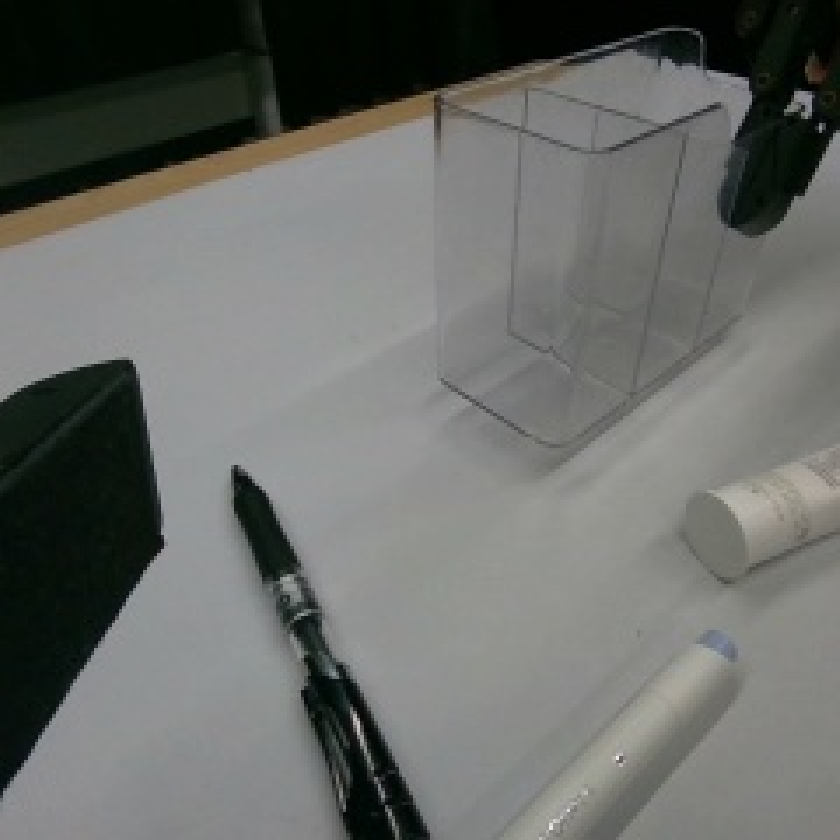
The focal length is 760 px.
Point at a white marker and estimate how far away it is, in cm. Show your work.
Location: (593, 796)
Opposite edges: (605, 728), (659, 782)
Apparent size = √((659 - 605)² + (782 - 728)²) = 76 px
Physical size ≈ 1.8 cm
Distance from the camera = focal length × physical size / apparent size = 760 × 1.8 / 76 = 18.0 cm
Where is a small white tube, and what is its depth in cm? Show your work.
Location: (757, 516)
Opposite edges: (782, 467), (807, 540)
Apparent size = √((807 - 782)² + (540 - 467)²) = 77 px
Physical size ≈ 2.2 cm
Distance from the camera = focal length × physical size / apparent size = 760 × 2.2 / 77 = 21.7 cm
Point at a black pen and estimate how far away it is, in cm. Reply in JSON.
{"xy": [376, 806], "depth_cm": 17.0}
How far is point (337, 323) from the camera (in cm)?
35.1
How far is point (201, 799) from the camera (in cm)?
17.9
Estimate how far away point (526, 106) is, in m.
0.248
